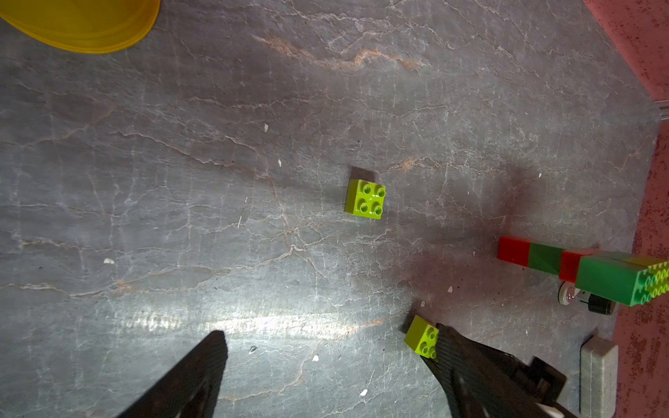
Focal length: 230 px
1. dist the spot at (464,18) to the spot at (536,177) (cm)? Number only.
25.4
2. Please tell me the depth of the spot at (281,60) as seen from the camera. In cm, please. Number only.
19.8
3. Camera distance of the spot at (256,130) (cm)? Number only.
19.5
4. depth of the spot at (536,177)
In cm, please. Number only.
37.2
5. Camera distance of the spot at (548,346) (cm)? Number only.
43.3
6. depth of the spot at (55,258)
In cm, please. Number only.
15.1
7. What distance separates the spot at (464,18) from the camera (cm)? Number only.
28.0
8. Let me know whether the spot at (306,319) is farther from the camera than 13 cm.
yes
